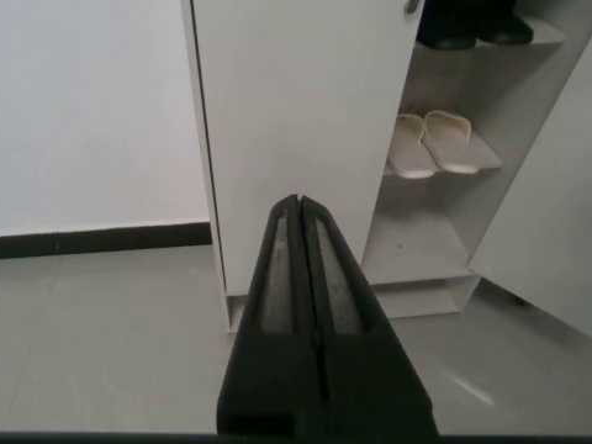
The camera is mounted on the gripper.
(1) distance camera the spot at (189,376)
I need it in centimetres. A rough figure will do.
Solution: 81 centimetres
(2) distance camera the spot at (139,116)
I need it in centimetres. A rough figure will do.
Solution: 79 centimetres
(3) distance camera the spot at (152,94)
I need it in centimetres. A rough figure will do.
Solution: 77 centimetres
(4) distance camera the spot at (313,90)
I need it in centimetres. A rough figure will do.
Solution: 50 centimetres
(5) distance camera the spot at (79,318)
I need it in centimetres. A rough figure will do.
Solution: 88 centimetres
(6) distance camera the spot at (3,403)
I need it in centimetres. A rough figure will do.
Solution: 75 centimetres
